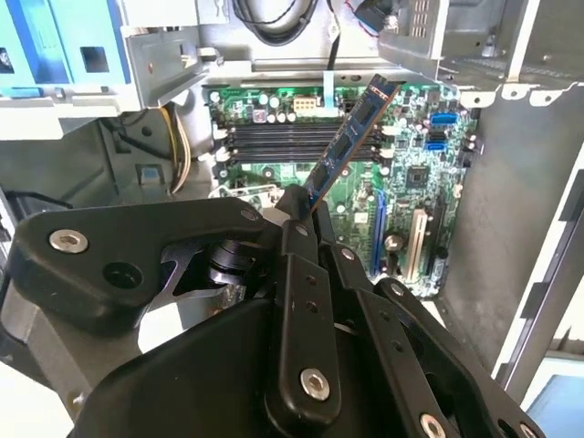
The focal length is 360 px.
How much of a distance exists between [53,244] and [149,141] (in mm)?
304

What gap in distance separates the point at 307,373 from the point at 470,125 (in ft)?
1.086

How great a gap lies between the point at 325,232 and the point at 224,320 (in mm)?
66

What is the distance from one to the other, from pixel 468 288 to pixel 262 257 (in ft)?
1.059

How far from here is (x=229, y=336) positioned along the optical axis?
0.074 metres

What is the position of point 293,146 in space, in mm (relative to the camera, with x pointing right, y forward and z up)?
(2, 334, 67)

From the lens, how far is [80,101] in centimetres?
17.6

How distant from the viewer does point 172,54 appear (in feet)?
0.759

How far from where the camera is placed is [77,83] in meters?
0.166

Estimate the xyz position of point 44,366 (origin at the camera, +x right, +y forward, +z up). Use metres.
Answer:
(-0.046, 0.067, -0.028)

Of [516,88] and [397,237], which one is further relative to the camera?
[397,237]

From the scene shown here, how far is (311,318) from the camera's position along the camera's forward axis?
0.259ft

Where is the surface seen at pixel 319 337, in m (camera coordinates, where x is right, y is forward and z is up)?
(0.006, 0.075, -0.025)

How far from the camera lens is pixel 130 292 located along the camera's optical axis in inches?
2.65

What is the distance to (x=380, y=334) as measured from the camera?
82mm

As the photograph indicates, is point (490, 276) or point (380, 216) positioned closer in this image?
point (490, 276)

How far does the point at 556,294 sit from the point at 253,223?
0.220m

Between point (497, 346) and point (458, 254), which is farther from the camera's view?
point (458, 254)

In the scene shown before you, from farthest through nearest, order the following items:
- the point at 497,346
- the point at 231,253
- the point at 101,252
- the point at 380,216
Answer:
the point at 380,216 → the point at 497,346 → the point at 231,253 → the point at 101,252

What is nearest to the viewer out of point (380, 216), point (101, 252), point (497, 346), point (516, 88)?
point (101, 252)

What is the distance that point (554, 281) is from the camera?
22.3cm

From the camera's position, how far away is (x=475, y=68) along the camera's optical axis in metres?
0.237

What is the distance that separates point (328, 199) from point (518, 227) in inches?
6.59
